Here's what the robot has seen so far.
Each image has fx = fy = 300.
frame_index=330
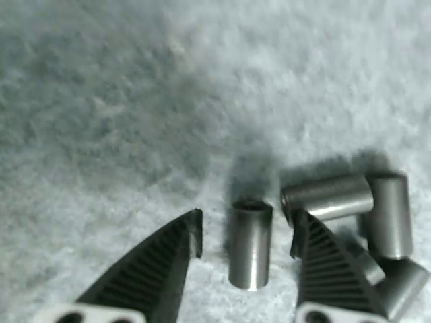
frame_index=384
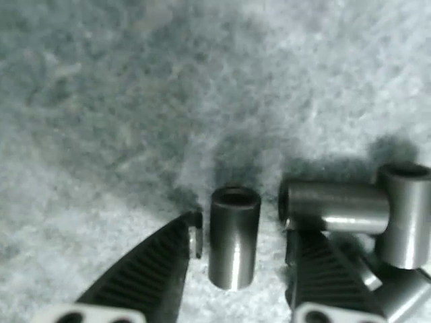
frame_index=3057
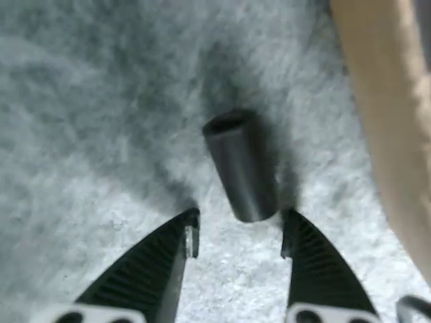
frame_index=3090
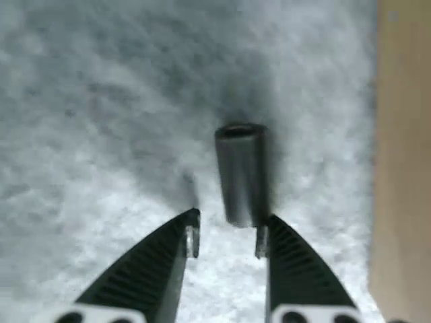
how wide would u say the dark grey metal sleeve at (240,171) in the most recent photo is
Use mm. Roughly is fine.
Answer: About 16 millimetres, judging by the image.
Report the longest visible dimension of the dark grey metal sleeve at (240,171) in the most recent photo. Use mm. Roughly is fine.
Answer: Somewhere around 39 millimetres.
